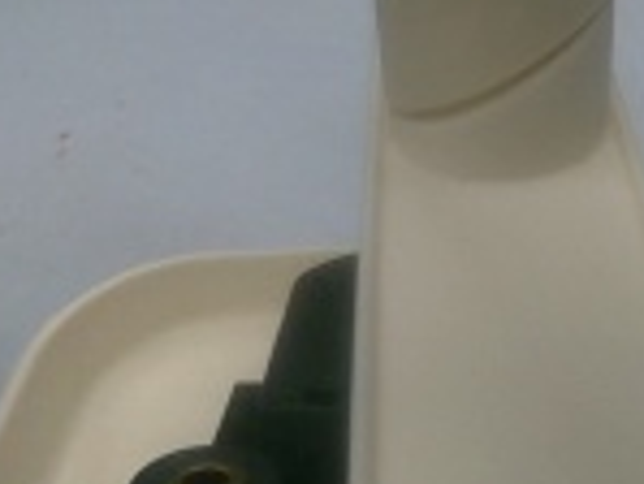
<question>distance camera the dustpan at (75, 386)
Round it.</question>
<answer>0.20 m</answer>
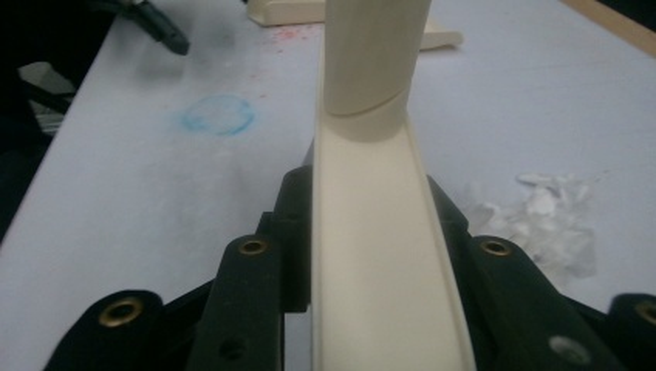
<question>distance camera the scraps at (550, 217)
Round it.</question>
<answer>0.19 m</answer>
